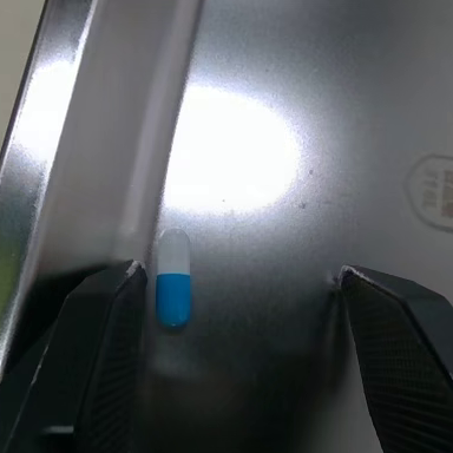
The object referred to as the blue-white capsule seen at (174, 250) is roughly 23 mm long.
